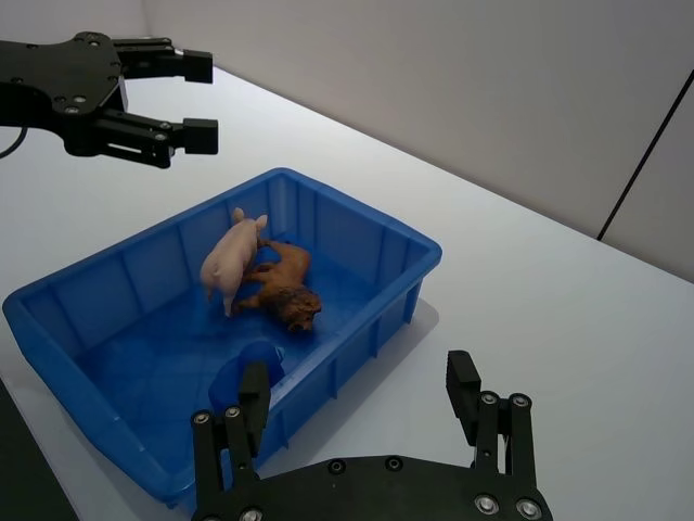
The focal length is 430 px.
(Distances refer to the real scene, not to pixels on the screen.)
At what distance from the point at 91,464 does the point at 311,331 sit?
16.7 cm

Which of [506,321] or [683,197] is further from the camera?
[683,197]

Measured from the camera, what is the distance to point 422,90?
544 millimetres

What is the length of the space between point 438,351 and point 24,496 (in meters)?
0.282

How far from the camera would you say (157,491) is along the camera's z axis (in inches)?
7.24

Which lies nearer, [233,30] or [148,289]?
[148,289]

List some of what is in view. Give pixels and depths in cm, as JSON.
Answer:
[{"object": "brown doll", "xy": [284, 287], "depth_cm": 34.2}, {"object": "box", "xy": [357, 223], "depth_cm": 36.3}, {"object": "pink doll", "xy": [231, 262], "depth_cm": 31.5}]

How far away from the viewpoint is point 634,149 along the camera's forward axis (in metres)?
0.414

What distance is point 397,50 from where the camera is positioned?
54.2 cm

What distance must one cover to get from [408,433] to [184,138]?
0.230 metres

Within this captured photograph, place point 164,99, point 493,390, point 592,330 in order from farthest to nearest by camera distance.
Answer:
point 164,99 > point 592,330 > point 493,390

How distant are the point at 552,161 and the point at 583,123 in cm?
5.1

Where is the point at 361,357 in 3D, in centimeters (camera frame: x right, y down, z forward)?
(1.2, 7.0, 31.1)

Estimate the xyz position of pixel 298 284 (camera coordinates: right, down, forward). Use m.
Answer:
(-0.038, 0.020, 0.355)

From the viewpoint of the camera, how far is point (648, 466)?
279mm

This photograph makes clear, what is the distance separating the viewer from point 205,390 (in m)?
0.294

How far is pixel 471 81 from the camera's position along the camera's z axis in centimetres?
49.5

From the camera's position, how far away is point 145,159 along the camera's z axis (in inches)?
8.88
